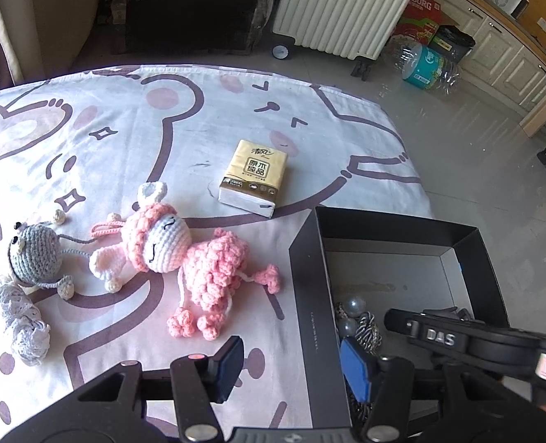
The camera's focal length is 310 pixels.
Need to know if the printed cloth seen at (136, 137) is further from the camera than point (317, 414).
Yes
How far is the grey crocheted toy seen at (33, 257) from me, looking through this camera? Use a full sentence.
The grey crocheted toy seen at (33, 257) lies at roughly 0.182m from the camera.
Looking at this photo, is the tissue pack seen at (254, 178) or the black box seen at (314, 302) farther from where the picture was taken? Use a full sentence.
Of the tissue pack seen at (254, 178) and the black box seen at (314, 302), the more distant from the viewpoint is the tissue pack.
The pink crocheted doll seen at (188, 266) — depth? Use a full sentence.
In this image, the depth of the pink crocheted doll seen at (188, 266) is roughly 0.221m.
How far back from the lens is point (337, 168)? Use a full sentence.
From the viewpoint of this photo, point (337, 168) is 0.366m away.
